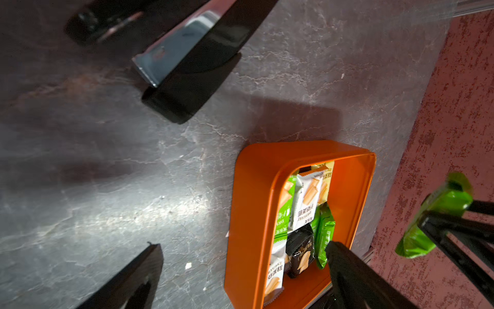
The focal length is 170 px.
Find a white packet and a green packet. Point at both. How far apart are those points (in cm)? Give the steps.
White packet: at (309, 179), depth: about 19.3 cm
Green packet: at (326, 220), depth: about 25.0 cm
Difference in the image plane: about 7.8 cm
Depth difference = 25.0 - 19.3 = 5.7 cm
Straight-line distance = sqrt(difference in the image plane^2 + depth difference^2) = sqrt(7.8^2 + 5.7^2) = 9.7 cm
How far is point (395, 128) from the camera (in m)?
0.431
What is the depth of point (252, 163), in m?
0.155
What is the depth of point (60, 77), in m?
0.091
